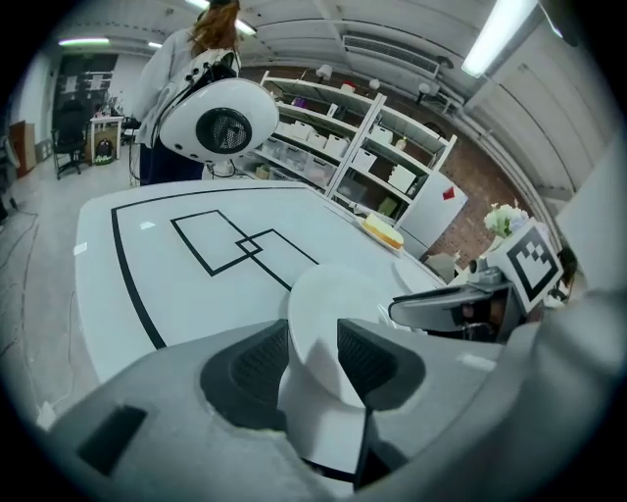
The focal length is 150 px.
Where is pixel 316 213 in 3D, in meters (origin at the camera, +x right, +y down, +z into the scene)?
(0.008, -0.081, 0.354)

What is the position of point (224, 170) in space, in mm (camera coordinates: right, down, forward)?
(-1775, -1529, 2509)

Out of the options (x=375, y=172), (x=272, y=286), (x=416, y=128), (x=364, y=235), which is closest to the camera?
(x=272, y=286)

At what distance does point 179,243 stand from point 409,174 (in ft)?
6.742

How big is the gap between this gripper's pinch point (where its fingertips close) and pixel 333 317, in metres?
0.036

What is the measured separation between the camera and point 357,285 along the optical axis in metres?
0.185

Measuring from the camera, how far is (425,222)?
159.5cm

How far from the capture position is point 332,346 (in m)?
0.112

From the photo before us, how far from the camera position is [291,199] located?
351 mm

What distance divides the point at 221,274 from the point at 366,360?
132 mm

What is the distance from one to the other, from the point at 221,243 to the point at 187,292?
0.069 m

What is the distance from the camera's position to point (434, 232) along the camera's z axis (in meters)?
1.589

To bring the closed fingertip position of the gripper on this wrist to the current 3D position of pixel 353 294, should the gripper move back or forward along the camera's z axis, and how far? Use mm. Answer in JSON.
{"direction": "forward", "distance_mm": 66}

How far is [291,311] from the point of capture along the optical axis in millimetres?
115

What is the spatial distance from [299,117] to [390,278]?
2.923 m

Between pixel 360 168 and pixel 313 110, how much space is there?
160.9cm

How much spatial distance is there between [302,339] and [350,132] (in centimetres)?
232.2

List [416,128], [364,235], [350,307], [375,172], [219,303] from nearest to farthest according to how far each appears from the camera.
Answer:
[219,303], [350,307], [364,235], [416,128], [375,172]

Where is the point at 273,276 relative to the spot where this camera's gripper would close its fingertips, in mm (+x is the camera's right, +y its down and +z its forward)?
(-49, -22, 38)

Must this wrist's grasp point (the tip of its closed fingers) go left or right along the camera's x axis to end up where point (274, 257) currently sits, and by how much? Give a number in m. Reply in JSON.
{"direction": "left", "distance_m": 0.054}

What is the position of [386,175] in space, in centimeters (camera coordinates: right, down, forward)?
(114.7, -112.2, 205.4)

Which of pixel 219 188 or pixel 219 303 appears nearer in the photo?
pixel 219 303

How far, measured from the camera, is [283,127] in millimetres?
1887

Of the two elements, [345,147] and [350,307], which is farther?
[345,147]

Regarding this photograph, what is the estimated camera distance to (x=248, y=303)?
113 mm

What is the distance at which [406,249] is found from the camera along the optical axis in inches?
71.65

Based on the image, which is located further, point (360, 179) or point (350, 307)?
point (360, 179)
